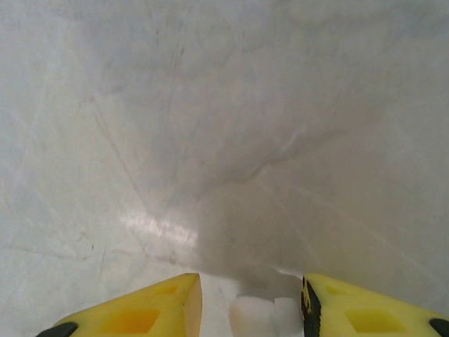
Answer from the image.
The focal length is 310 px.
the whitish earbud at 256,317 z-depth = 9.5 cm
offset from gripper axis to the whitish earbud at 256,317 = Right by 0.2 cm, down by 1.0 cm
